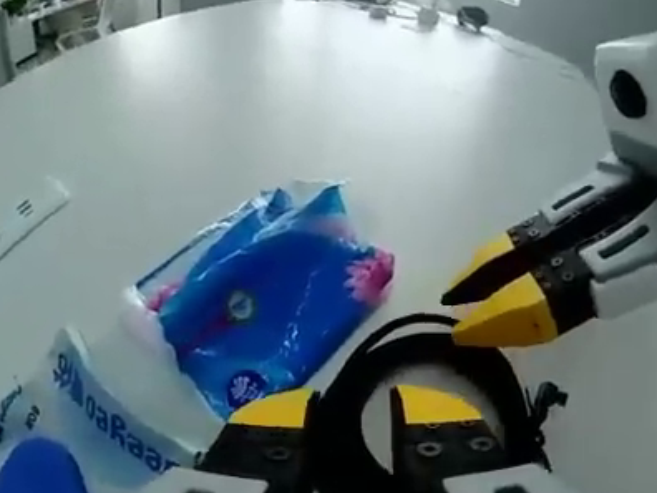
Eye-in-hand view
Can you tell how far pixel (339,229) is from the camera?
20.5 cm
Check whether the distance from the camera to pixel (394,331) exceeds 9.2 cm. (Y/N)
Y
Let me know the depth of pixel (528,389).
16.2 cm
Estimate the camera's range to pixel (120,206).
23.0 cm
